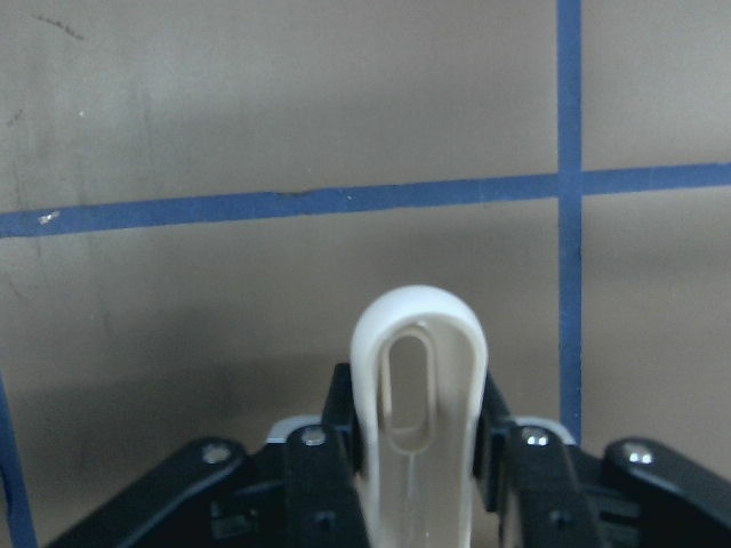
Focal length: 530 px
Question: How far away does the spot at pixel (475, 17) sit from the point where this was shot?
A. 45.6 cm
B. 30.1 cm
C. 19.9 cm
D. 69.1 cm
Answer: C. 19.9 cm

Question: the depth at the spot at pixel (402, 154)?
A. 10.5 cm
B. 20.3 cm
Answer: B. 20.3 cm

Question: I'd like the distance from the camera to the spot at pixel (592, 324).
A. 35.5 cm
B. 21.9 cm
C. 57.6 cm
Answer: B. 21.9 cm

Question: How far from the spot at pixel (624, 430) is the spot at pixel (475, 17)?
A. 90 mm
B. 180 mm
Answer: B. 180 mm

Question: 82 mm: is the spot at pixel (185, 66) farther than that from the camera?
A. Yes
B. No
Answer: A. Yes

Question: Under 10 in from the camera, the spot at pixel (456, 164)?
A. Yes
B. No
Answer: A. Yes

